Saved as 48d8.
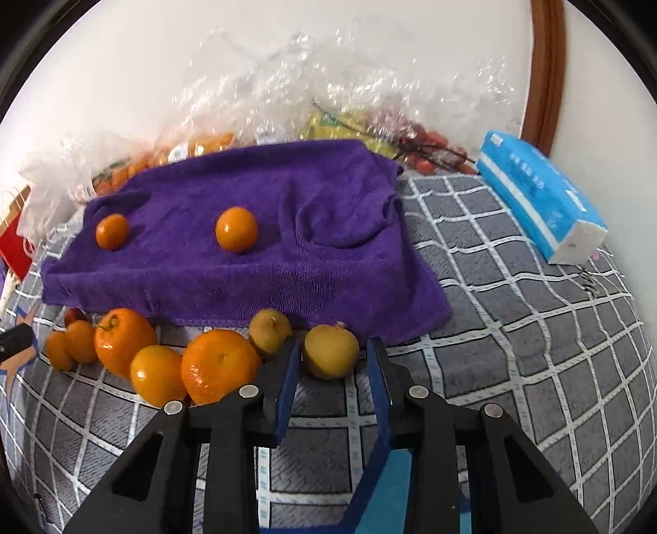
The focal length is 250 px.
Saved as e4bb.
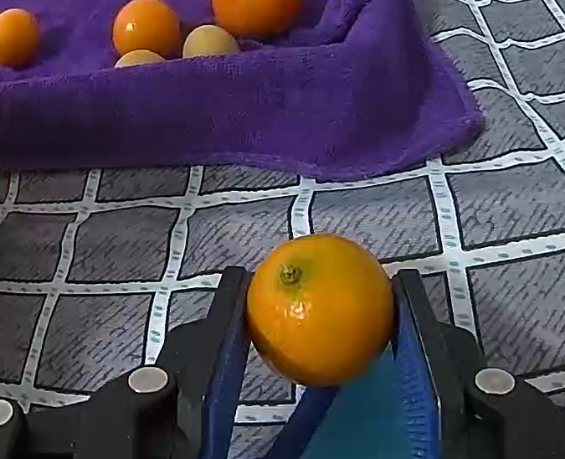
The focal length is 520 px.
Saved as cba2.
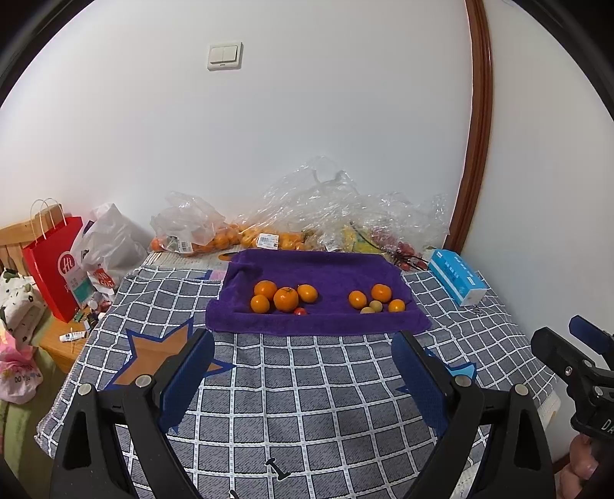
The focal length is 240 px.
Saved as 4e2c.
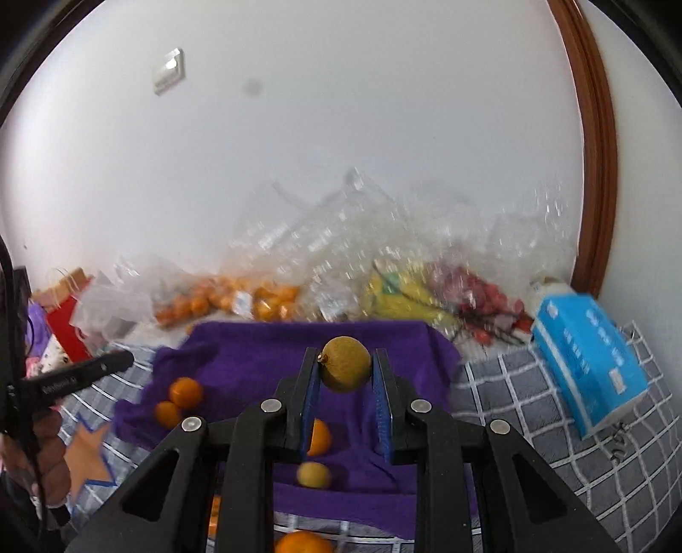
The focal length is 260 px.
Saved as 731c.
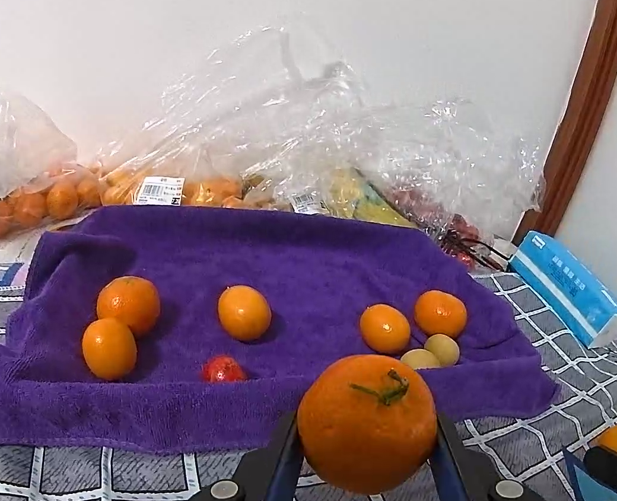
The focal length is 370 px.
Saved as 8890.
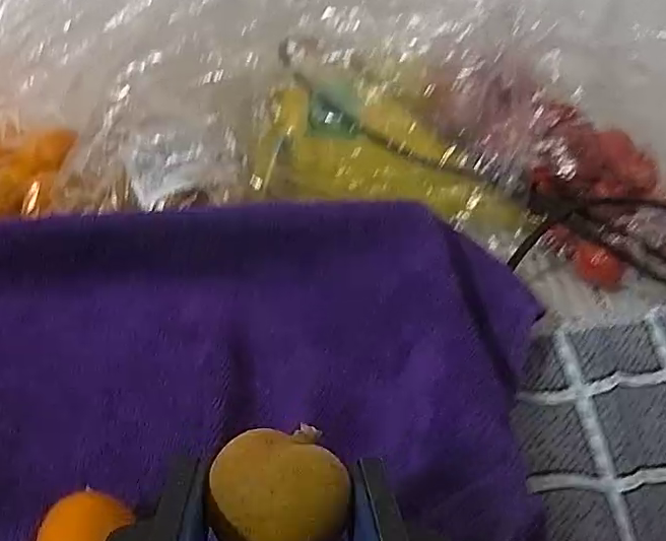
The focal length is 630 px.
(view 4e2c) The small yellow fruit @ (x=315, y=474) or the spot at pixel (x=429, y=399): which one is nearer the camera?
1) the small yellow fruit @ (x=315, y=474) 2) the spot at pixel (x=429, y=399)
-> 1) the small yellow fruit @ (x=315, y=474)
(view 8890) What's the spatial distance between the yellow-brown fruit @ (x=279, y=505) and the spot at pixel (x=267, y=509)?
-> 0.2 centimeters
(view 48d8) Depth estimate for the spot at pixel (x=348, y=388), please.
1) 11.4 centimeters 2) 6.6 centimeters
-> 1) 11.4 centimeters
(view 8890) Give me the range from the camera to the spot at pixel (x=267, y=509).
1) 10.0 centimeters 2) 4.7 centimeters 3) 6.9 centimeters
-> 1) 10.0 centimeters
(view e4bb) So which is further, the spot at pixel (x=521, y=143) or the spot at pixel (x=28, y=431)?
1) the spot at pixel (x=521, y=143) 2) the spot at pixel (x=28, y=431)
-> 1) the spot at pixel (x=521, y=143)
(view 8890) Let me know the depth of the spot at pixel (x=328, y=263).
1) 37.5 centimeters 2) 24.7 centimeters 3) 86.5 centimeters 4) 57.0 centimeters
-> 2) 24.7 centimeters
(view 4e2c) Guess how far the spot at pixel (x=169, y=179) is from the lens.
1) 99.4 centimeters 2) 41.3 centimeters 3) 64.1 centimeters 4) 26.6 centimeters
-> 2) 41.3 centimeters
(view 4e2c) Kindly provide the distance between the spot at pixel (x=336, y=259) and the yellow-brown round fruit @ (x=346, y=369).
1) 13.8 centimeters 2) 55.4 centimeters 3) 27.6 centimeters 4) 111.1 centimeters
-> 3) 27.6 centimeters
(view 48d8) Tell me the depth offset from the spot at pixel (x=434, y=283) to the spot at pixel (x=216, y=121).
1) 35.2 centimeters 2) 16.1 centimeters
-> 2) 16.1 centimeters
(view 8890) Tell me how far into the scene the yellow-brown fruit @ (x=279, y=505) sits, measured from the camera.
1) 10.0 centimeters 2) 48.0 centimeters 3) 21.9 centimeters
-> 1) 10.0 centimeters
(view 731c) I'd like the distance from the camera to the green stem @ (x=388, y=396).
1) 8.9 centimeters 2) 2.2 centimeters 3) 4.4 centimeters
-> 1) 8.9 centimeters
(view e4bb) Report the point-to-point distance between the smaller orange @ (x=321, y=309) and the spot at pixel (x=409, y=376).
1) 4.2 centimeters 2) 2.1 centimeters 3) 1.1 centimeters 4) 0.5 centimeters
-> 2) 2.1 centimeters
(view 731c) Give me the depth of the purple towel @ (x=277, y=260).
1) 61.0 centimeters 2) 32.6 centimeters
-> 2) 32.6 centimeters
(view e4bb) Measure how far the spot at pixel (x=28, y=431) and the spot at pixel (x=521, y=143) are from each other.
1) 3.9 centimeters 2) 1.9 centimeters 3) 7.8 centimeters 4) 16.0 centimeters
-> 4) 16.0 centimeters
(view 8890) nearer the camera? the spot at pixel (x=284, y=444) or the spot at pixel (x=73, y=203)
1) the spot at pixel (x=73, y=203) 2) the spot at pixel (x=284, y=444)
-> 2) the spot at pixel (x=284, y=444)
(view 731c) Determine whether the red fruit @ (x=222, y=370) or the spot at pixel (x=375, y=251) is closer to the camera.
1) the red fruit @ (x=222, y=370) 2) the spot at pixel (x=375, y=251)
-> 1) the red fruit @ (x=222, y=370)
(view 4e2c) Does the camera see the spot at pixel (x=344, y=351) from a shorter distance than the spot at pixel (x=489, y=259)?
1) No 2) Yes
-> 2) Yes
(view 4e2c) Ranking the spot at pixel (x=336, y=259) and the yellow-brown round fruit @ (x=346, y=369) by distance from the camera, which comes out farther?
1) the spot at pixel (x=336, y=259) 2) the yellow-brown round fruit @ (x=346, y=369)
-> 1) the spot at pixel (x=336, y=259)
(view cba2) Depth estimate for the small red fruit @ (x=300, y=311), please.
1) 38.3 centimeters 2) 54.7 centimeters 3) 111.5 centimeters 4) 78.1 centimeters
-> 1) 38.3 centimeters
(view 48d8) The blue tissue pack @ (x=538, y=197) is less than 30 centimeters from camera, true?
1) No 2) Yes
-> 2) Yes
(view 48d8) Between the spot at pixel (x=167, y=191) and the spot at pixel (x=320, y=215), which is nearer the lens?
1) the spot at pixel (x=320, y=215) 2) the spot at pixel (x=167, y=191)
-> 1) the spot at pixel (x=320, y=215)
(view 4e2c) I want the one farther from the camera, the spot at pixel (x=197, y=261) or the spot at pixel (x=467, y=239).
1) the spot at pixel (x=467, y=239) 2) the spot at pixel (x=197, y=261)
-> 2) the spot at pixel (x=197, y=261)
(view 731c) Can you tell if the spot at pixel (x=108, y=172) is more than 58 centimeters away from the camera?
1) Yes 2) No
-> 2) No
